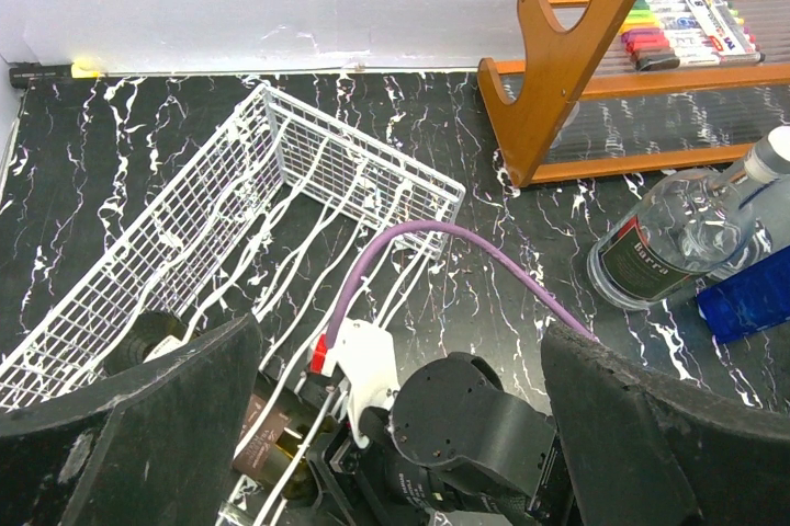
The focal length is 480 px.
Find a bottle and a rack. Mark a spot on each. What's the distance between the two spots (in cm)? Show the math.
Bottle: pixel (683, 230), depth ≈ 40.4 cm
Rack: pixel (570, 54), depth ≈ 41.2 cm
Gap in the image plane ≈ 18.1 cm
Depth gap = 41.2 − 40.4 = 0.8 cm
Distance = √(gap in the image plane² + depth gap²) = √(18.1² + 0.8²) = 18.1 cm
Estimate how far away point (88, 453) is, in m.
0.069
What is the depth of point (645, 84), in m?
0.443
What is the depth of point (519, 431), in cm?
22.3
